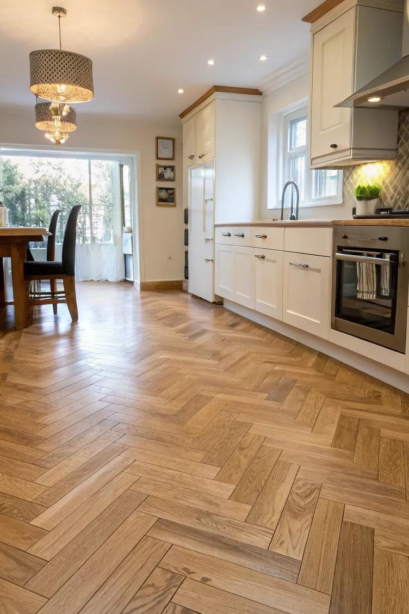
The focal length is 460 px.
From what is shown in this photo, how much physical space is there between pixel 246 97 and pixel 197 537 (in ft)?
15.3

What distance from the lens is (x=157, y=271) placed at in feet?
21.5

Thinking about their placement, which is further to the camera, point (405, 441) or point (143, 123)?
point (143, 123)

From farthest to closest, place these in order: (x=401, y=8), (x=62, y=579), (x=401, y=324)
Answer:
(x=401, y=8) > (x=401, y=324) > (x=62, y=579)

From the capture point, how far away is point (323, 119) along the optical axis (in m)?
3.19

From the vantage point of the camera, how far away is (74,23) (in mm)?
3366

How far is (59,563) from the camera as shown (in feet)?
3.68

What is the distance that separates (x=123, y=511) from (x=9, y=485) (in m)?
0.42

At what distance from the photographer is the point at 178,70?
4.35 m

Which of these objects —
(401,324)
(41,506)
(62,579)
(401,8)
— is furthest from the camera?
(401,8)

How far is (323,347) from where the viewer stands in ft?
10.1

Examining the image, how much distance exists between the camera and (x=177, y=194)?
6.51 m

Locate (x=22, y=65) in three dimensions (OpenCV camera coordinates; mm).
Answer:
(-1684, -2232, 4285)

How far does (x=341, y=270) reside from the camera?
2.71m

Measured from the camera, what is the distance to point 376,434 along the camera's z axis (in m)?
1.85

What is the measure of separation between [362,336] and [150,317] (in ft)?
7.48

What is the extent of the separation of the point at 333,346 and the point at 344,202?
127 centimetres

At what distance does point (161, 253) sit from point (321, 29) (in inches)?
152

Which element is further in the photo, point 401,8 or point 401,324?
point 401,8

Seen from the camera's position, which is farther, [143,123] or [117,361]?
[143,123]

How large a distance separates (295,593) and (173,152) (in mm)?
6163

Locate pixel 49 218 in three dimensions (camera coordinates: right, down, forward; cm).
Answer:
(-251, -143, 750)

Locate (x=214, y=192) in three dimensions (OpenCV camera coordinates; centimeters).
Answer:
(11, -123, 491)
